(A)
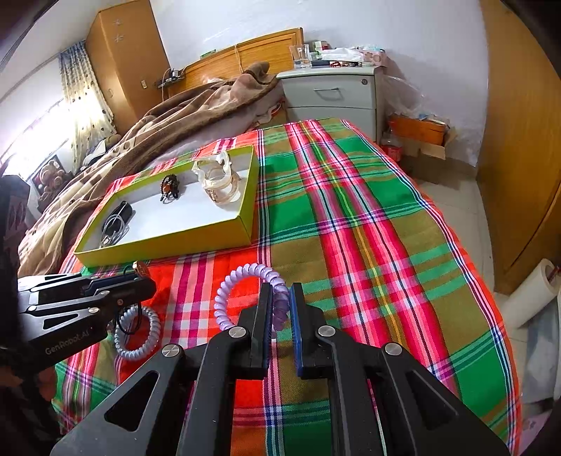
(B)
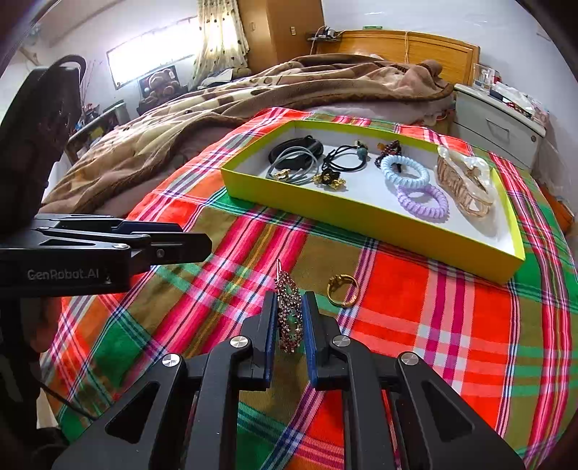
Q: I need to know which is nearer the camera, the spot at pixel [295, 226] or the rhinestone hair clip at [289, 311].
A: rhinestone hair clip at [289, 311]
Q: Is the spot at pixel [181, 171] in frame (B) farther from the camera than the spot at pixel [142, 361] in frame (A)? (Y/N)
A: Y
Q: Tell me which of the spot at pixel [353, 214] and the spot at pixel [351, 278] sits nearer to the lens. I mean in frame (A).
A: spot at pixel [351, 278]
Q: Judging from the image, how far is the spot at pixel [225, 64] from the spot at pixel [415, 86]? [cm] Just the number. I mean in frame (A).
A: 123.6
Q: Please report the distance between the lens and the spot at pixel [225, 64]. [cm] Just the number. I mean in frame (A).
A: 113.9
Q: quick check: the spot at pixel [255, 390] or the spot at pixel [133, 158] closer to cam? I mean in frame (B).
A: spot at pixel [255, 390]
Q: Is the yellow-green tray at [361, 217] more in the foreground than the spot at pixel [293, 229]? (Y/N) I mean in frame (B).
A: Y
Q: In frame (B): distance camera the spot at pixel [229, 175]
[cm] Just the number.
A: 19.4
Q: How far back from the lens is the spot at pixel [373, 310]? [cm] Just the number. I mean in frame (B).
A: 12.5
